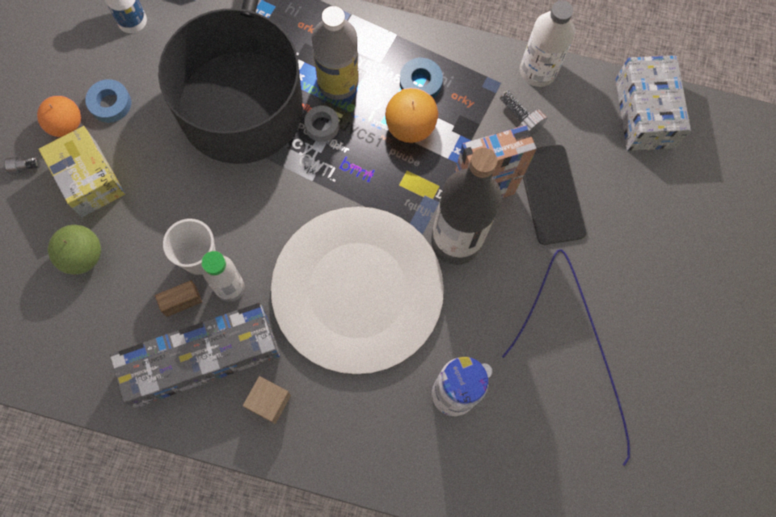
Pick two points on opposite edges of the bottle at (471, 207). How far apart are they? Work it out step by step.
True size ≈ 7.2 cm
Opposite edges: (442, 194), (494, 217)
Size in the image = sqrt((494 - 442)^2 + (217 - 194)^2) = 57 px
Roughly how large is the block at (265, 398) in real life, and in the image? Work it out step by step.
True size ≈ 4.9 cm
Opposite edges: (251, 391), (283, 408)
Size in the image = sqrt((283 - 251)^2 + (408 - 391)^2) = 36 px
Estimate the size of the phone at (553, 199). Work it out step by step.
True size ≈ 15.3 cm
Opposite edges: (541, 147), (563, 242)
Size in the image = sqrt((563 - 541)^2 + (242 - 147)^2) = 98 px
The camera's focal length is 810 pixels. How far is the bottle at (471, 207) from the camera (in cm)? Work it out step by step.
Depth = focal length * true size / size in the image = 810 * 7.2 / 57 = 102.3 cm
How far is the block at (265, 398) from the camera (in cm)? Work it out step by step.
Depth = focal length * true size / size in the image = 810 * 4.9 / 36 = 110.3 cm
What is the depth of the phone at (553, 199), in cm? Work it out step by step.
Depth = focal length * true size / size in the image = 810 * 15.3 / 98 = 126.5 cm
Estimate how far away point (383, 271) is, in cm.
118.9
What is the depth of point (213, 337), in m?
1.095
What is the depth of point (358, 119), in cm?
126.2
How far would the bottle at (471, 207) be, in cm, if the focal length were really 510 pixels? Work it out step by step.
Depth = focal length * true size / size in the image = 510 * 7.2 / 57 = 64.4 cm
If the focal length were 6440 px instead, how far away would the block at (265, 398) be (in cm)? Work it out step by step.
Depth = focal length * true size / size in the image = 6440 * 4.9 / 36 = 876.6 cm
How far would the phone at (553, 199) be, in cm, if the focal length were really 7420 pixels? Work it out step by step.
Depth = focal length * true size / size in the image = 7420 * 15.3 / 98 = 1158.4 cm
